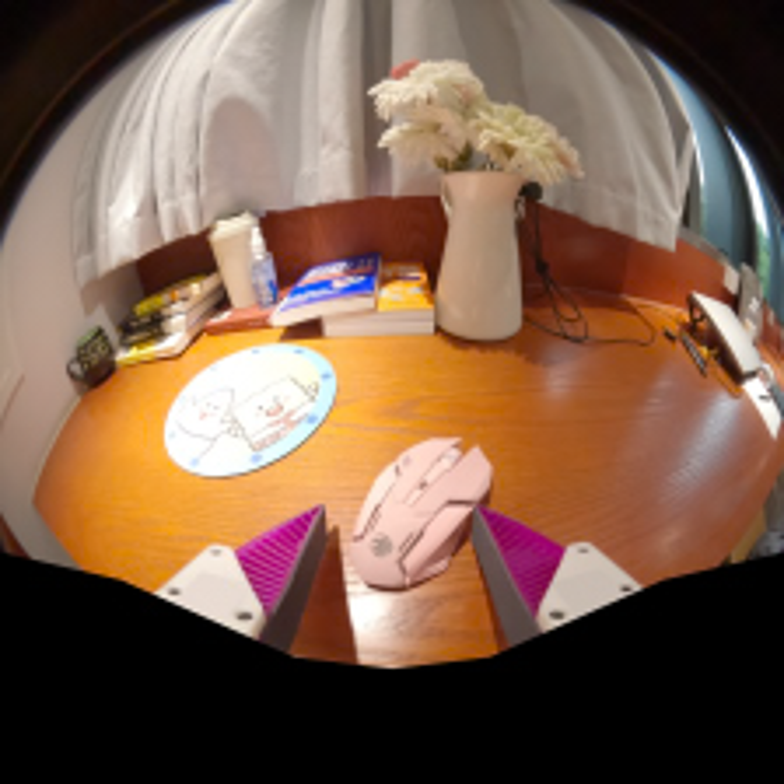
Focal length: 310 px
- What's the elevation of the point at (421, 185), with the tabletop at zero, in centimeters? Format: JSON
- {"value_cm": 19.3}
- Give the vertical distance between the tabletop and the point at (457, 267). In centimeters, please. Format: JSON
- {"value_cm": 9.0}
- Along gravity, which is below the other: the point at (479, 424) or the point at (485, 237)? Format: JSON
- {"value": "point at (479, 424)"}
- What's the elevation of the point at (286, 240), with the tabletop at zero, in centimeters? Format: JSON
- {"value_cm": 11.0}
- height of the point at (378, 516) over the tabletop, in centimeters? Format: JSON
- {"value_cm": 3.7}
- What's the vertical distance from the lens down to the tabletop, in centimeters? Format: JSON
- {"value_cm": 20.1}
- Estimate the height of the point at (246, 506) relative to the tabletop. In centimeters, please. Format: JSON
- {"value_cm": 0.0}
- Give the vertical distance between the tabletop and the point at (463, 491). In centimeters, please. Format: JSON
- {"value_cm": 3.5}
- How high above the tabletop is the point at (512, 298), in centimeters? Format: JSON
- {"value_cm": 5.5}
